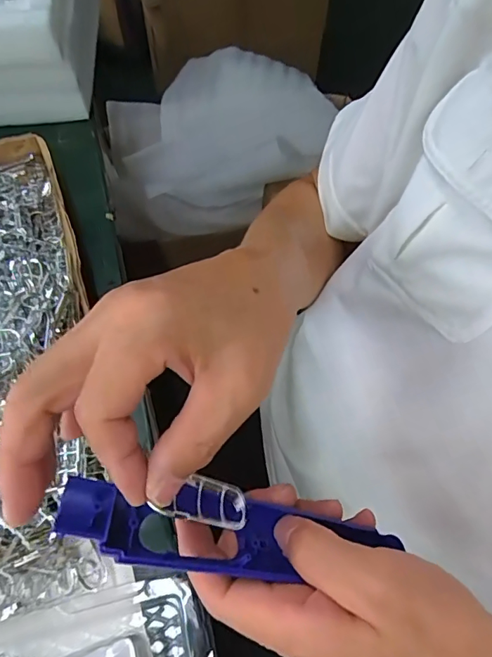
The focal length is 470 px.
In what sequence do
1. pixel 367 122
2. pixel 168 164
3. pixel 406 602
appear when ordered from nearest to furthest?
1. pixel 406 602
2. pixel 367 122
3. pixel 168 164

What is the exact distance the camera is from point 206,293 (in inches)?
7.81

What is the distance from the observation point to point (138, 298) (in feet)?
0.616

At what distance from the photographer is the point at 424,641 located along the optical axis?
0.194m

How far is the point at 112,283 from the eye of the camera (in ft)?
1.568

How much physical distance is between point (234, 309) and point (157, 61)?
1.596m

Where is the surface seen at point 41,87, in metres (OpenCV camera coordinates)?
(-0.241, -0.284, 0.556)

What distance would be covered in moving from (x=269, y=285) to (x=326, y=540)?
12.1 cm

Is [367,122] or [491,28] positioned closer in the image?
[491,28]

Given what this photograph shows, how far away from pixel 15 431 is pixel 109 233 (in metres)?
0.352

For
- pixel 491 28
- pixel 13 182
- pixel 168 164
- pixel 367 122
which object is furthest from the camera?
pixel 168 164

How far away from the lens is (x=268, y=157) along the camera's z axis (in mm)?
840

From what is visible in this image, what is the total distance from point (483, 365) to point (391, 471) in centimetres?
10.6

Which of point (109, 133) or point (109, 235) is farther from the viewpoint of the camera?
point (109, 133)

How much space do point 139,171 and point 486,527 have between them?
0.858 meters

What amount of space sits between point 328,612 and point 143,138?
108.8cm

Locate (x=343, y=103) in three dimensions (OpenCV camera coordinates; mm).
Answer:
(240, -555, 1161)

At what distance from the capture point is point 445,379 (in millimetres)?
301

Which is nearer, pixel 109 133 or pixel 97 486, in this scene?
pixel 97 486

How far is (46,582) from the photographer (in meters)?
0.320

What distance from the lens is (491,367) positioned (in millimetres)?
273

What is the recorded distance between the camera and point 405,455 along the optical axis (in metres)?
0.327

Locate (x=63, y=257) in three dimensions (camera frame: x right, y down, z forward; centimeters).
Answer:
(-17.9, -6.9, 46.1)
